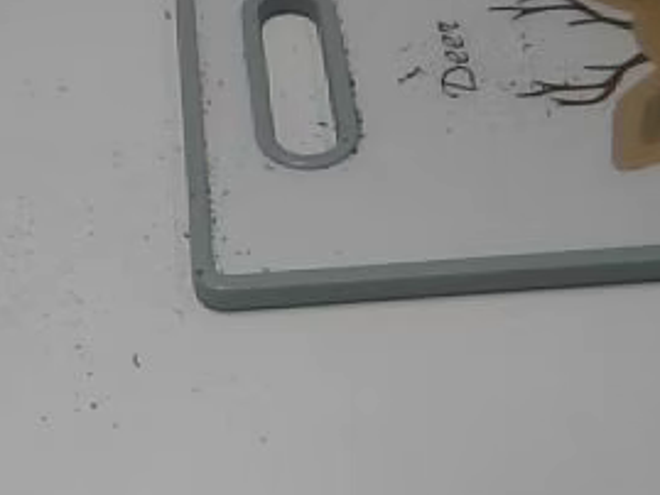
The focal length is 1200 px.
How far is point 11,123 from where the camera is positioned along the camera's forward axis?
471 mm

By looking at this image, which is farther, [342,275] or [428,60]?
[428,60]

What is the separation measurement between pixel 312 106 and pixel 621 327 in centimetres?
14.6

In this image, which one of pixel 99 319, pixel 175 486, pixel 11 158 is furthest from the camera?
pixel 11 158

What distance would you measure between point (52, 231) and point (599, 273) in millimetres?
194

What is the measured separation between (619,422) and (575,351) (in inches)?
1.15

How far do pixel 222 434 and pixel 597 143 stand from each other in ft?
0.59

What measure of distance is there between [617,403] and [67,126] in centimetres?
23.2

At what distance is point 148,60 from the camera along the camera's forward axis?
495 mm

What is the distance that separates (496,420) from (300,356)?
0.220 feet

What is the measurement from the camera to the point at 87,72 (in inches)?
19.30

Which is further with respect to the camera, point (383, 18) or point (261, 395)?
point (383, 18)

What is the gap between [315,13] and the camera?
1.656ft

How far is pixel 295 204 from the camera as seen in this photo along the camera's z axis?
17.17 inches

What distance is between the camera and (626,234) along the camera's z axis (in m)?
0.43

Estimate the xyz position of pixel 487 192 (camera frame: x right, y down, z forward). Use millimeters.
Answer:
(56, -20, 439)

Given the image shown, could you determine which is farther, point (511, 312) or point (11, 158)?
point (11, 158)

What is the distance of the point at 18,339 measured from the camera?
0.40 metres

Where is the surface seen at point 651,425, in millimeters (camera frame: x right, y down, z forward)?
(99, 56, 382)

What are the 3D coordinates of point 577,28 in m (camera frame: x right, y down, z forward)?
(0.098, -0.087, 0.497)

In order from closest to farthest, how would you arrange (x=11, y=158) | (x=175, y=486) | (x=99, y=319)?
1. (x=175, y=486)
2. (x=99, y=319)
3. (x=11, y=158)

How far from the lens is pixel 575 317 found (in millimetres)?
411

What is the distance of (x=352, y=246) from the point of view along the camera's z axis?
42.2 cm
